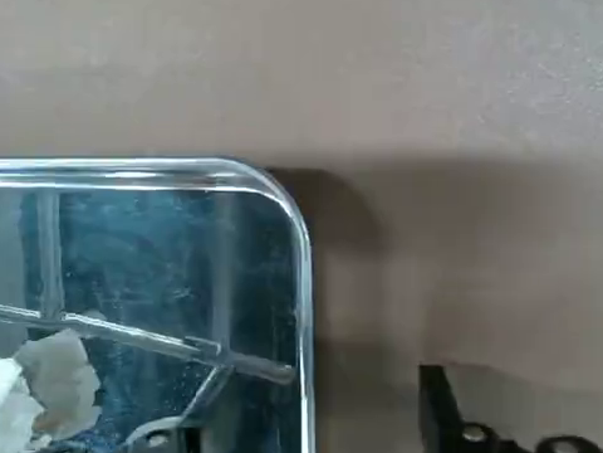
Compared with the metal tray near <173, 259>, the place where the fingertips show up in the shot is lower.
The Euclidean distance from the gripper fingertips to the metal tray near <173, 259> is 6.6 centimeters.
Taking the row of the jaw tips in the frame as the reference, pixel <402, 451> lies below it.
